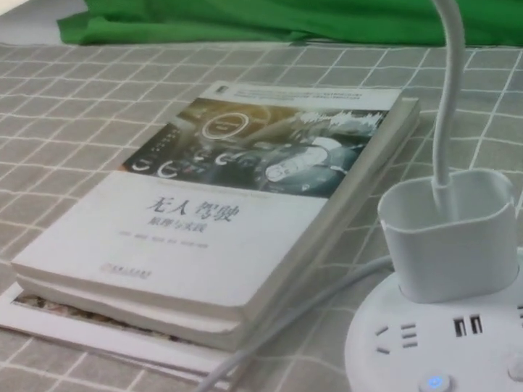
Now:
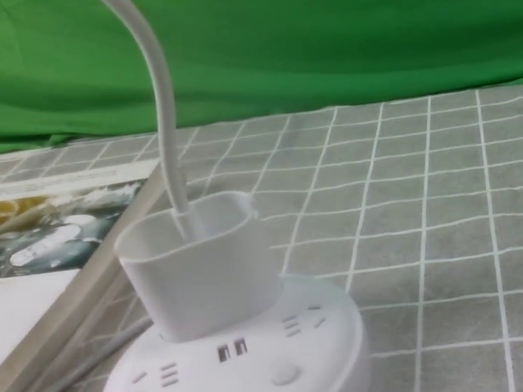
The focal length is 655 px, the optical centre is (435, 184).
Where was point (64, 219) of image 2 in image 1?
[312, 140]
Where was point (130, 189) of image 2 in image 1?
[373, 119]
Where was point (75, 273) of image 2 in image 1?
[324, 203]
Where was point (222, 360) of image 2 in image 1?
[458, 334]
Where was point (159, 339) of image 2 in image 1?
[399, 292]
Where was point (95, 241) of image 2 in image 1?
[341, 171]
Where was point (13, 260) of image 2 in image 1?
[268, 174]
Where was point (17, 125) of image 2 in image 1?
[266, 18]
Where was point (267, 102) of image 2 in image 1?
[501, 33]
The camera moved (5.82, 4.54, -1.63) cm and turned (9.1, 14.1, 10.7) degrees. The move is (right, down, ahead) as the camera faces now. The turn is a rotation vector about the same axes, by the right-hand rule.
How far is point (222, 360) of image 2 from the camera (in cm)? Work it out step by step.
In image 1: (458, 334)
Lens distortion: small
Without the rotation = (458, 334) rotated by (-9.1, -14.1, -10.7) degrees = (332, 460)
Disparity in x = 332 - 222 = 110 px
Pixels from centre = 332 - 435 = -103 px
Depth = (focal length * move right - pixels from centre * move ahead) / disparity = (655 * 5.82 - (-103) * (-1.63)) / 110 = (3812.1 - 167.89) / 110 = 3644.21 / 110 = 33.1 cm
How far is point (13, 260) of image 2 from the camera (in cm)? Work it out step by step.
In image 1: (268, 174)
Lens distortion: small
Without the rotation = (268, 174) rotated by (-9.1, -14.1, -10.7) degrees = (89, 334)
Disparity in x = 89 - 13 = 76 px
Pixels from centre = 89 - 435 = -346 px
Depth = (focal length * move right - pixels from centre * move ahead) / disparity = (655 * 5.82 - (-346) * (-1.63)) / 76 = (3812.1 - 563.98) / 76 = 3248.12 / 76 = 42.7 cm
